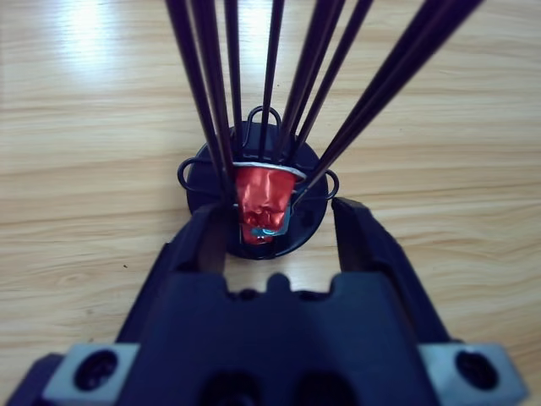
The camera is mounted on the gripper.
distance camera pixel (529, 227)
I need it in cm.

23.0

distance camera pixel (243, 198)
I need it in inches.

3.9

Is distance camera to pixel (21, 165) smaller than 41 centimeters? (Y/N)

Y

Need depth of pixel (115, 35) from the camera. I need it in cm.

20.8

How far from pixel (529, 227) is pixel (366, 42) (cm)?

23.4

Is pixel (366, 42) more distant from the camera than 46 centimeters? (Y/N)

N

